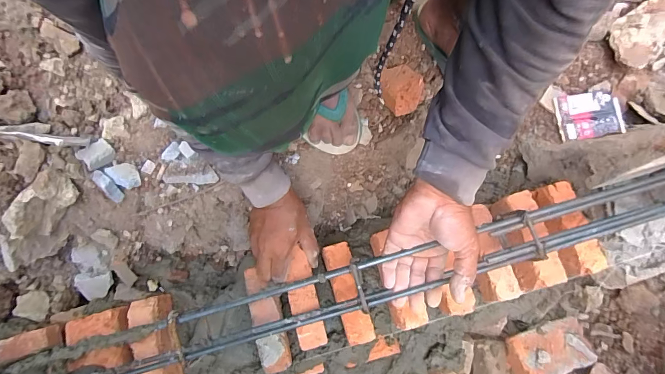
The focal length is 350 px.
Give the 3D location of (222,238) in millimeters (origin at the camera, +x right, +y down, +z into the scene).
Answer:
(-199, 94, 634)

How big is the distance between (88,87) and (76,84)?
0.064 ft

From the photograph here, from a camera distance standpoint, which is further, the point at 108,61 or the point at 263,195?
the point at 263,195

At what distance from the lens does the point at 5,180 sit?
21.39 inches

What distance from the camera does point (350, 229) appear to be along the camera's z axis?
2.196ft

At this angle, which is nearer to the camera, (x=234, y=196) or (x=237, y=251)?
(x=234, y=196)

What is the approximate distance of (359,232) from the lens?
650 mm

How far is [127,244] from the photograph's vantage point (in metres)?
0.611

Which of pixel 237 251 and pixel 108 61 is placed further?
pixel 237 251

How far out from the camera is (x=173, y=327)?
43.2 centimetres

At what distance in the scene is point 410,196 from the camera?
1.331ft

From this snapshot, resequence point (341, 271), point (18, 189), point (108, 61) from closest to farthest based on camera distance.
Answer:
point (108, 61)
point (341, 271)
point (18, 189)

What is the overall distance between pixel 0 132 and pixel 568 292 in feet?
3.380

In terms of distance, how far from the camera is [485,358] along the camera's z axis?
68.1cm

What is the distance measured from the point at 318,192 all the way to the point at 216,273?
0.242 metres

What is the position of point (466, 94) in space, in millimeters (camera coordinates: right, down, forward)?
(134, -93, 351)

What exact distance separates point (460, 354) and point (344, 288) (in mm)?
312

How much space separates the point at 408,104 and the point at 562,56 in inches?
12.54

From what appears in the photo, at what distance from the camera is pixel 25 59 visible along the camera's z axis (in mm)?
554

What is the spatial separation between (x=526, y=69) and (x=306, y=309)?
16.40 inches

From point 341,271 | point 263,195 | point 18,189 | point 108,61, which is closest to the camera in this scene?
point 108,61

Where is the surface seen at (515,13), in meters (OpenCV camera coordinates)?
(0.165, -0.157, 0.315)

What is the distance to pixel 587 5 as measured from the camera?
0.289 meters
